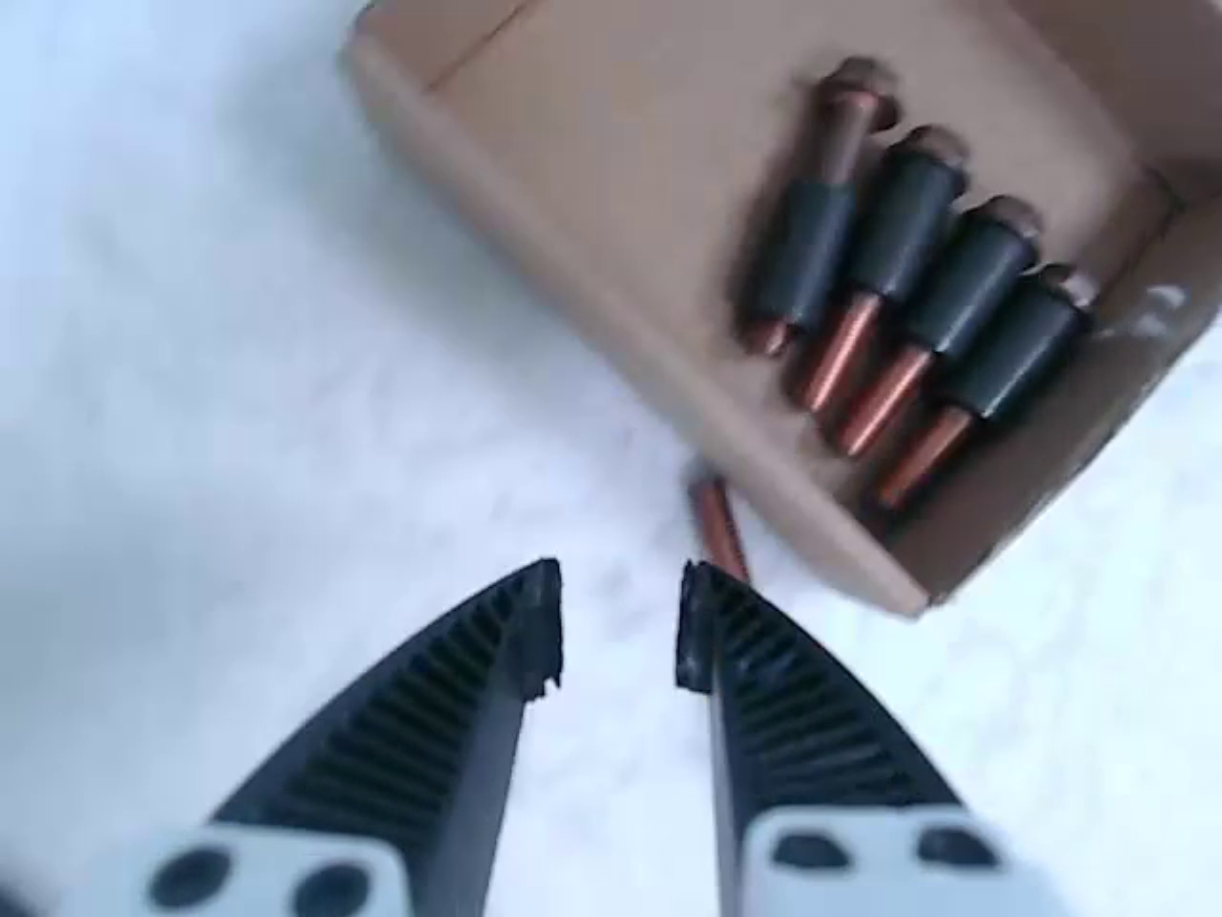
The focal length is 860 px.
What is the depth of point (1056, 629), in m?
0.219
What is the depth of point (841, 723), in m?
0.096
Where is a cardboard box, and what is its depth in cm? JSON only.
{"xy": [613, 134], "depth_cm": 20.7}
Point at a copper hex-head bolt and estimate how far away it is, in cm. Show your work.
Pixel: (860, 106)
Edges: (775, 356), (873, 59)
Size in pixels = √((873 - 775)² + (356 - 59)²) = 313 px
Real size ≈ 7.5 cm
Depth = focal length · real size / size in pixels = 860 · 7.5 / 313 = 20.6 cm
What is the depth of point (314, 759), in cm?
8.9
